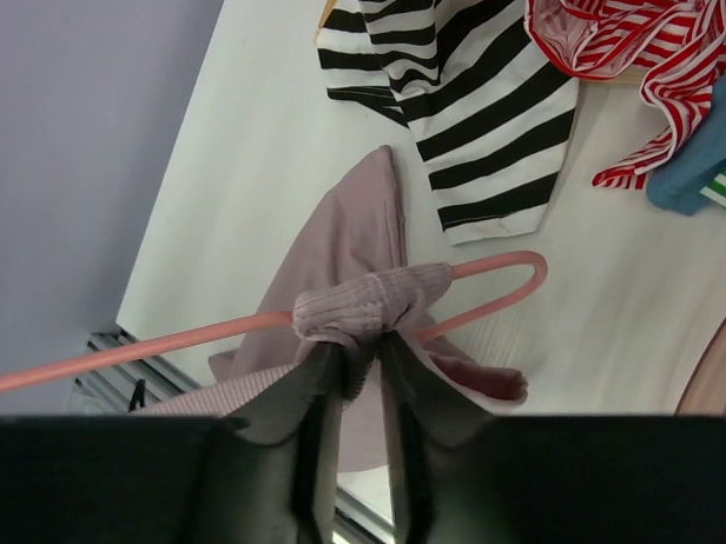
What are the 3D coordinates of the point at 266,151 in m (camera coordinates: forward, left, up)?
(0.548, 0.114, 0.143)

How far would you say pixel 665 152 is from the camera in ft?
0.93

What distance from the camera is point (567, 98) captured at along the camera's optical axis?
33.4 centimetres

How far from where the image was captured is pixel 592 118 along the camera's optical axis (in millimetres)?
353

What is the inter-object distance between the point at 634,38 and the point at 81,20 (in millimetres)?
604

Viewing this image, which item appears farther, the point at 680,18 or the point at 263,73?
the point at 263,73

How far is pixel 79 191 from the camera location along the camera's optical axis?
0.62 metres

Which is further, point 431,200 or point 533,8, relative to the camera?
point 431,200

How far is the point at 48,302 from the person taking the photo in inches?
24.67

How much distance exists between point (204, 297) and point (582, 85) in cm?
45.6

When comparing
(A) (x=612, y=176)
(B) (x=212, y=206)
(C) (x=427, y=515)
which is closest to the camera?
(C) (x=427, y=515)

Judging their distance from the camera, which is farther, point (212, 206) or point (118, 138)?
point (118, 138)

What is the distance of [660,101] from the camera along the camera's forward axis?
27.3cm

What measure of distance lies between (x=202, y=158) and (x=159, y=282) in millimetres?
175

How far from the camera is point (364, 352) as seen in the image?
0.14 metres

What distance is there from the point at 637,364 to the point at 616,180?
128 millimetres

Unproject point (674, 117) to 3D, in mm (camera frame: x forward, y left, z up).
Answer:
(270, -184, 92)

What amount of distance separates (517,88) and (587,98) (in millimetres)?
55

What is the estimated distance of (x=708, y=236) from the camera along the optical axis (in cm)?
30.0

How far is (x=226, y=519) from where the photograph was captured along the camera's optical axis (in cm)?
4.0

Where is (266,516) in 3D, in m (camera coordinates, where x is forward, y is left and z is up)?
(0.054, 0.011, -0.029)

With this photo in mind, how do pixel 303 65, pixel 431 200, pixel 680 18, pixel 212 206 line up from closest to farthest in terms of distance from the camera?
1. pixel 680 18
2. pixel 431 200
3. pixel 303 65
4. pixel 212 206

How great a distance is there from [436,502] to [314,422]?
0.093ft
